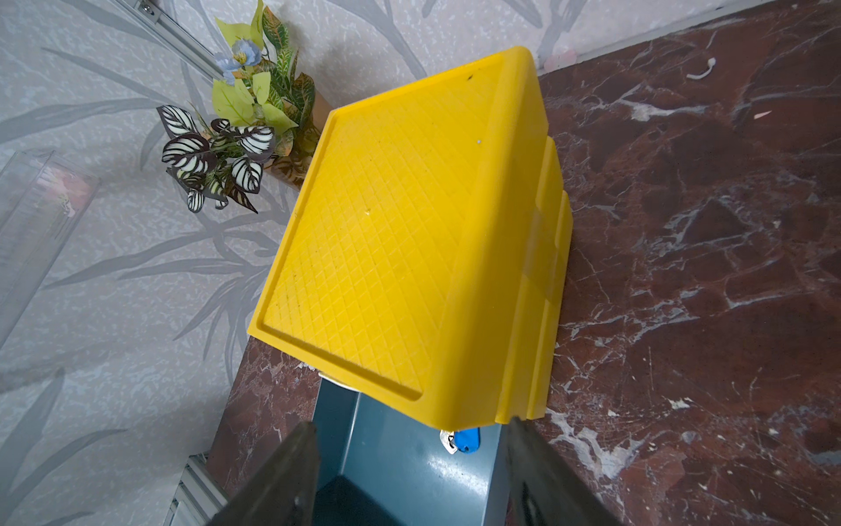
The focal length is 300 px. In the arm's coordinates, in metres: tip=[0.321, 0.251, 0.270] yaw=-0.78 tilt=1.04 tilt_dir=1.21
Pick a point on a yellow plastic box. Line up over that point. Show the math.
Yellow plastic box: pixel (413, 291)
Where the gripper would land: (563, 423)
Gap right in the picture ≈ -0.027 m
Gap up in the picture ≈ 0.063 m
Picture right, in the arm's axes = (cos(yaw), sin(yaw)) = (cos(-0.78), sin(-0.78)) = (0.711, -0.703)
Picture up, in the arm's axes = (-sin(yaw), cos(yaw)) = (0.703, 0.711)
Move = gap right × picture right + gap up × picture up = -0.027 × (0.711, -0.703) + 0.063 × (0.703, 0.711) = (0.025, 0.064) m
New position = tip + move = (0.321, 0.251) + (0.025, 0.064) = (0.346, 0.315) m
Distance to move = √(0.025² + 0.064²) = 0.069 m
Lined up before moving (within 0.02 m)? 0.069 ≥ 0.02, so no
